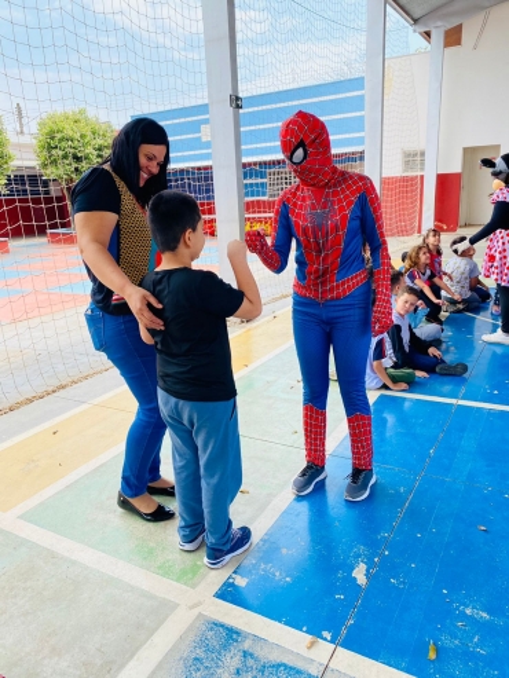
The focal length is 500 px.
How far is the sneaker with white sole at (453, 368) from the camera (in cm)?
379.1
